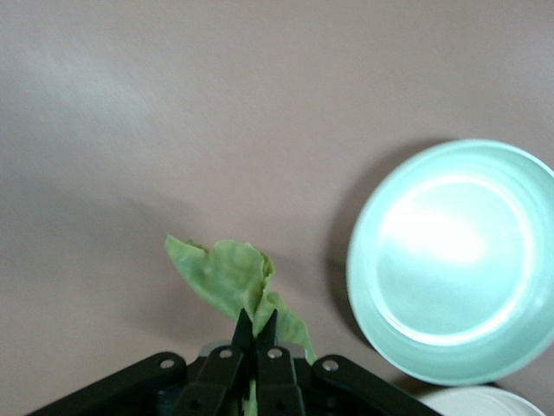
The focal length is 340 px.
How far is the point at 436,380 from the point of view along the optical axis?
27.3cm

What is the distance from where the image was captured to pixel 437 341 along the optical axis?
28.6 centimetres

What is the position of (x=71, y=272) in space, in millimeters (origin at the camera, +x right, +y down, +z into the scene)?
(-165, 48, 263)

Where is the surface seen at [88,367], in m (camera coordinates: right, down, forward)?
(-0.157, 0.127, 0.273)

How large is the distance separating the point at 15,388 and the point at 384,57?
0.399 m

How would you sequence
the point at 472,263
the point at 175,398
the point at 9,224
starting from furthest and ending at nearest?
the point at 472,263 → the point at 9,224 → the point at 175,398

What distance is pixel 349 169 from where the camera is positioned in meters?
0.275

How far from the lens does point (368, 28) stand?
264mm

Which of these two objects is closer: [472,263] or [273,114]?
[273,114]

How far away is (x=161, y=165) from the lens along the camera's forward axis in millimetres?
261

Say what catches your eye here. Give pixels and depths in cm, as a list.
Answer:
- mint-green plate [454, 260]: 28.4 cm
- lettuce [234, 282]: 15.1 cm

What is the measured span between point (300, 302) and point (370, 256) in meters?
0.070

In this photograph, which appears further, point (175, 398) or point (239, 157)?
point (239, 157)

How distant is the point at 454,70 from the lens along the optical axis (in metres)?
0.273

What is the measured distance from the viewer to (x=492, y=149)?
0.260 meters

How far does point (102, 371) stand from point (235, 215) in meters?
0.170

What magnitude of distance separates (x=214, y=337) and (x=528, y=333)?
0.266m

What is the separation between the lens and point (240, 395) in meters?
0.112
